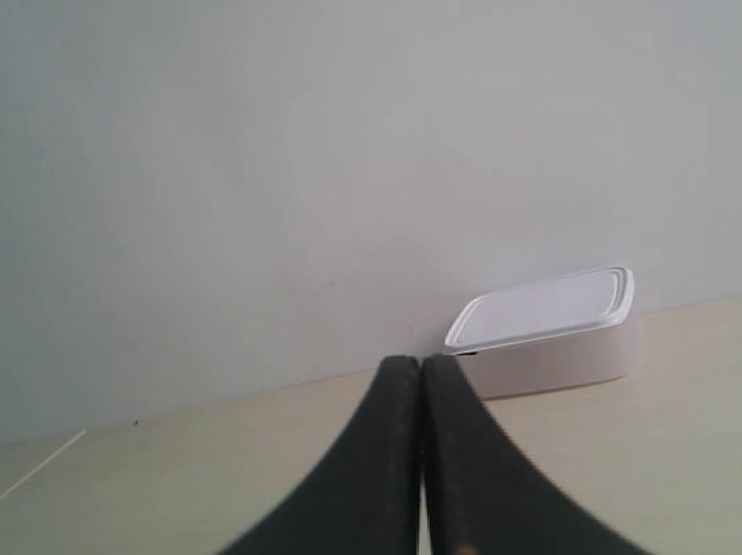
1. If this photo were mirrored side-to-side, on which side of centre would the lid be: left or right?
Left.
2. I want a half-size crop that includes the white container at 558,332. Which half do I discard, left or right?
Left.
